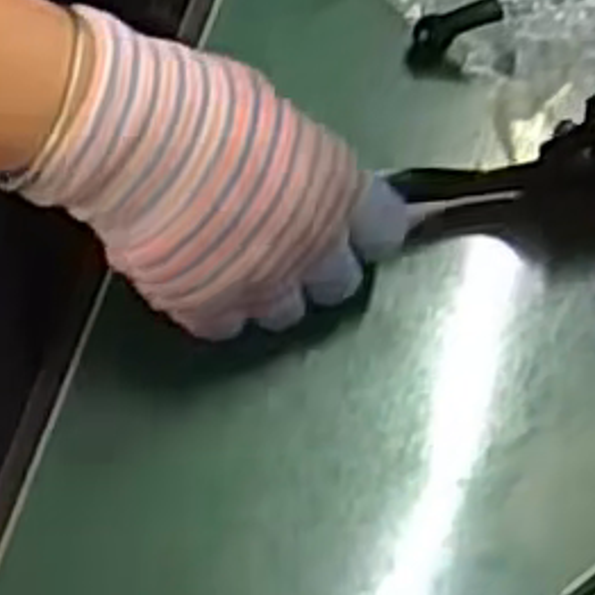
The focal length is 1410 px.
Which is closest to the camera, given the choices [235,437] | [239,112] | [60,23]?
[60,23]

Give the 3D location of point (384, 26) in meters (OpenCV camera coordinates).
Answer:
(0.040, -0.126, 0.680)

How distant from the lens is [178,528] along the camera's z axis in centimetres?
52.1

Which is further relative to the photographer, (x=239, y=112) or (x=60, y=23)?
(x=239, y=112)

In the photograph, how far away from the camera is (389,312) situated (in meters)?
0.558

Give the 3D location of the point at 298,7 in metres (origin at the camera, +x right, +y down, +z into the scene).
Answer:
(0.000, -0.136, 0.688)

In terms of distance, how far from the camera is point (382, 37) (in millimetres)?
684

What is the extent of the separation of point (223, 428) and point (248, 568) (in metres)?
0.058

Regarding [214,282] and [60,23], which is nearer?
[60,23]

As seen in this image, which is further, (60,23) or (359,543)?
(359,543)

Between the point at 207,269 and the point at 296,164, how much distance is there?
1.86 inches

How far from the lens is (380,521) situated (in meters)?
0.518

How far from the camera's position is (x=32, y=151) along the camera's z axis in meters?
0.450

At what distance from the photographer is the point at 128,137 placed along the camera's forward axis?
473 mm

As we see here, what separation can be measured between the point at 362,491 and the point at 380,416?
0.031 meters

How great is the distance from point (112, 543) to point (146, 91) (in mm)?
167

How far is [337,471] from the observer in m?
0.526

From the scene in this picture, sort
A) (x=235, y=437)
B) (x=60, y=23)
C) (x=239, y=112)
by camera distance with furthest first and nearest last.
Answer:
1. (x=235, y=437)
2. (x=239, y=112)
3. (x=60, y=23)

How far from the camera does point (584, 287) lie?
58.1 cm

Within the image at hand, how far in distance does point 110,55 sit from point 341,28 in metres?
0.244

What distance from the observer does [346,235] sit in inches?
19.90

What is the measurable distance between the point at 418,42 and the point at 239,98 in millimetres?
151

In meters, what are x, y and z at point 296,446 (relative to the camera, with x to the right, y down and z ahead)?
(0.000, 0.056, 0.532)
